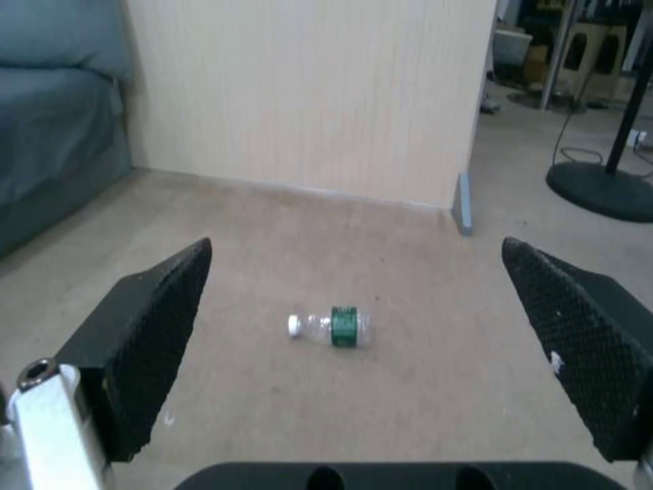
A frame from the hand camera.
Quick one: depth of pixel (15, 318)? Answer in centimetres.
68.4

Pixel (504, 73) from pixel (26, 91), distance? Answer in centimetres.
362.9

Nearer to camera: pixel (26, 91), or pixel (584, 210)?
pixel (26, 91)

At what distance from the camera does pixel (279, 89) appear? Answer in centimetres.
109.0

